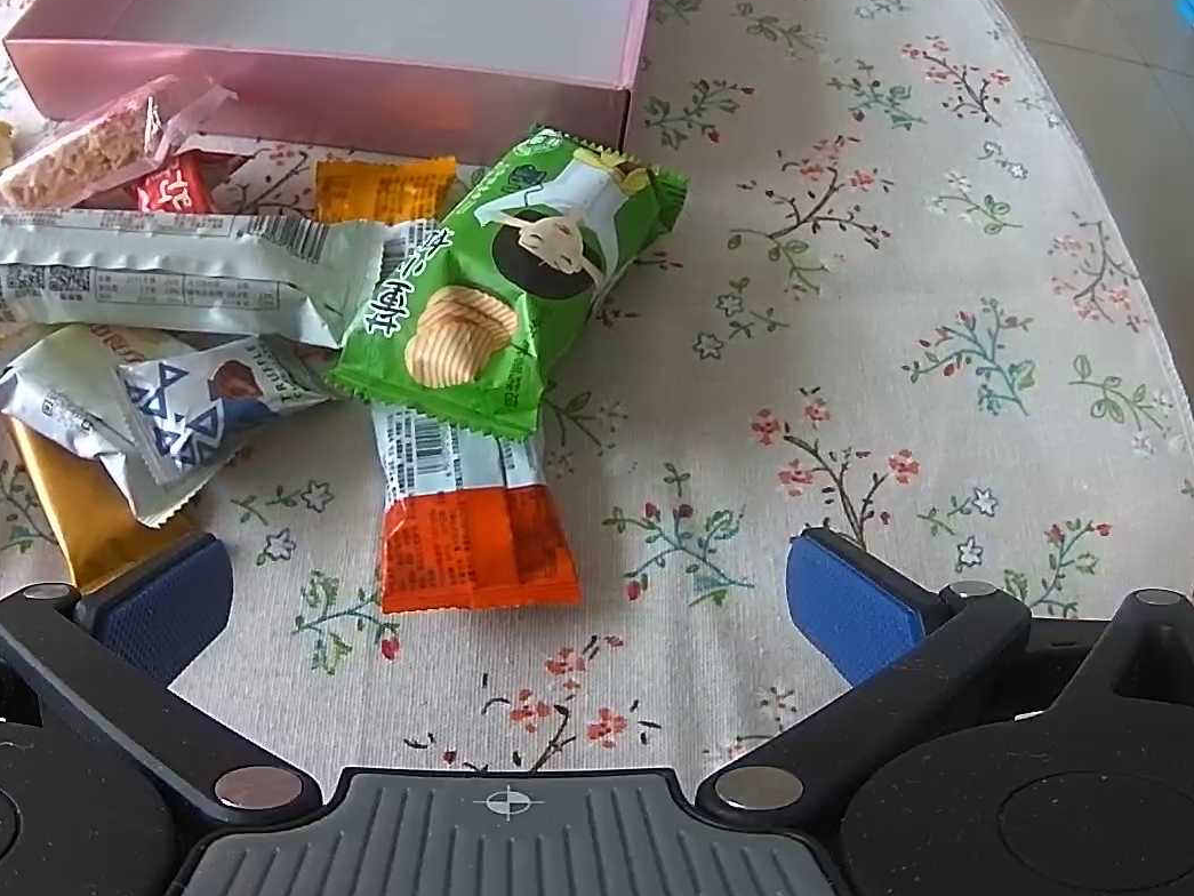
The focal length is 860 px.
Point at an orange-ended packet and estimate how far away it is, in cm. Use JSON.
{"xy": [475, 517], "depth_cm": 20.2}
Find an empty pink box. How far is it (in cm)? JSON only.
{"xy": [326, 82], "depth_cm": 26.2}
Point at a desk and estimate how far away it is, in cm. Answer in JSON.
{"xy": [908, 276], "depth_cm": 25.7}
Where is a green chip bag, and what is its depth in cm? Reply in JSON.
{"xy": [511, 276], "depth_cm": 20.6}
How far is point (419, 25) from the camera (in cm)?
32.5
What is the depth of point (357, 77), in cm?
25.7
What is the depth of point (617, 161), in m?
0.233
